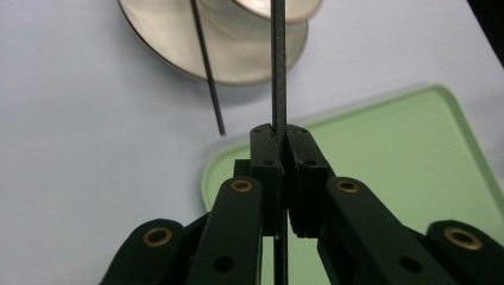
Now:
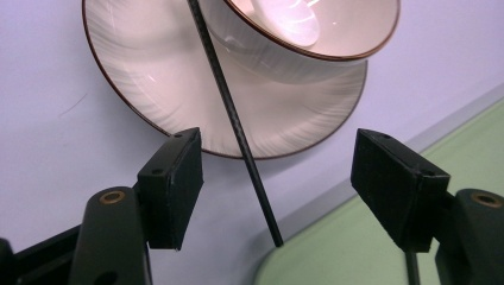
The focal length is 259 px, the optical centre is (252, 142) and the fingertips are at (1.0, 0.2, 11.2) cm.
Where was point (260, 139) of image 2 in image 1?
[223, 77]
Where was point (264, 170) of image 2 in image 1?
[224, 101]
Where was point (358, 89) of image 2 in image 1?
[297, 50]
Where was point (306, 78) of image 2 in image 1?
[255, 35]
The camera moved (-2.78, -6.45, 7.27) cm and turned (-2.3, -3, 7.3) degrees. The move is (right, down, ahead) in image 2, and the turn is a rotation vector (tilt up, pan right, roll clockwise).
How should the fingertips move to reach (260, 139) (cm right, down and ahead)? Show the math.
Match in image 1: (223, 77)
Lens distortion: small
Corrected for the turn = (223, 77) rotated by (2.3, 3, -7.3) degrees = (228, 70)
Shift in y = 70 - 139 = -69 px
Pixels from centre = 70 - 142 = -72 px
Depth = (focal length * move down - pixels from centre * move ahead) / shift = (259 * (-6.45) - (-72) * 7.27) / (-69) = (-1670.55 - (-523.44)) / (-69) = -1147.11 / (-69) = 16.6 cm
Right of the camera = (x - centre x) * depth / focal length = (260 - 252) * 16.6 / 259 = 0.5 cm
Down from the camera = (y - centre y) * depth / focal length = (139 - 142) * 16.6 / 259 = -0.2 cm
Offset = (right, down, depth) - fingertips = (0.5, -0.2, 16.6) - (1.0, 0.2, 11.2) = (-0.5, -0.4, 5.4) cm
Is that point where the fingertips would close? no
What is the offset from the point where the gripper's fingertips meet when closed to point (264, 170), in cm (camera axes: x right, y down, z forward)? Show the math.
Match in image 1: (224, 101)
Lens distortion: small
Corrected for the turn = (224, 101) rotated by (2.3, 3, -7.3) degrees = (232, 94)
Shift in y = 94 - 170 = -76 px
Pixels from centre = 94 - 142 = -48 px
Depth = (focal length * move down - pixels from centre * move ahead) / shift = (259 * (-6.45) - (-48) * 7.27) / (-76) = (-1670.55 - (-348.96)) / (-76) = -1321.59 / (-76) = 17.4 cm
Right of the camera = (x - centre x) * depth / focal length = (264 - 252) * 17.4 / 259 = 0.8 cm
Down from the camera = (y - centre y) * depth / focal length = (170 - 142) * 17.4 / 259 = 1.9 cm
Offset = (right, down, depth) - fingertips = (0.8, 1.9, 17.4) - (1.0, 0.2, 11.2) = (-0.2, 1.7, 6.2) cm
Is that point where the fingertips would close? no
